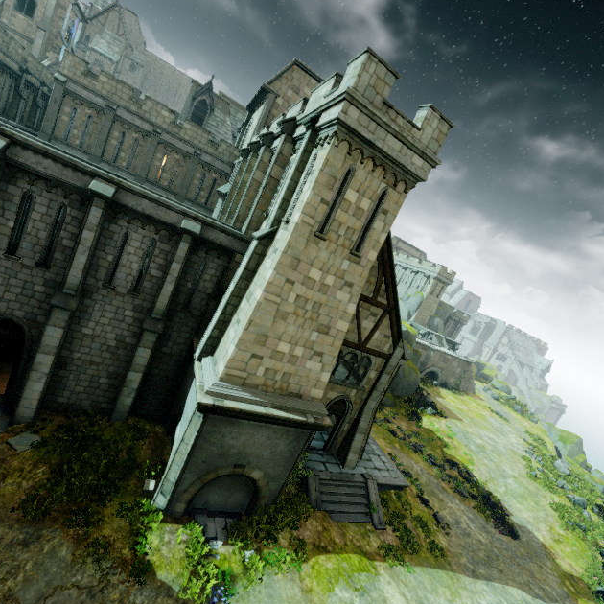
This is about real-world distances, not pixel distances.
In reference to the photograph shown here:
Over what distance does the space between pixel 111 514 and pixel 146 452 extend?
2526 millimetres

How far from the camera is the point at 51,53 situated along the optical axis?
118 ft

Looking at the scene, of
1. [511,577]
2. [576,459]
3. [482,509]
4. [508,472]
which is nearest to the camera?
[511,577]

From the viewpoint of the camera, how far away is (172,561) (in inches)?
384

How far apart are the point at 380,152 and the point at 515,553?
2370cm

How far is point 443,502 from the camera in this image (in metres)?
19.9

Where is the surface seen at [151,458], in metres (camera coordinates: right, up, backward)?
(-6.01, -6.29, -12.30)

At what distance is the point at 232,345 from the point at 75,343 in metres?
7.37

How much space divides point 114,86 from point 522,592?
131ft

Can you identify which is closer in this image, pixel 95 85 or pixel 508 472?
pixel 95 85

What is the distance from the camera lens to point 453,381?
47.0 meters

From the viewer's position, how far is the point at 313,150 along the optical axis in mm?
11072

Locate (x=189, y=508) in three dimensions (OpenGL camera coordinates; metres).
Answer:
(-4.32, -7.95, -11.80)

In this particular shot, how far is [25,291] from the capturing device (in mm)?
11722

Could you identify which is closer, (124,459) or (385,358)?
(124,459)

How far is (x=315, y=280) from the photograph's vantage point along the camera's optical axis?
36.1 feet

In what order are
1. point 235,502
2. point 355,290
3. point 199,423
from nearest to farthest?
point 199,423 < point 355,290 < point 235,502

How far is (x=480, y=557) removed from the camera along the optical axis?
662 inches

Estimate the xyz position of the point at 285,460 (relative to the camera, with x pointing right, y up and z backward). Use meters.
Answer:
(-0.66, -6.34, -12.28)

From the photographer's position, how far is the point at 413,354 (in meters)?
37.7

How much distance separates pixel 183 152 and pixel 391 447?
29.0 metres

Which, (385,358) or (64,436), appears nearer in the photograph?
(64,436)

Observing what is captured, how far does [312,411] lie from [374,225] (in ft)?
24.6
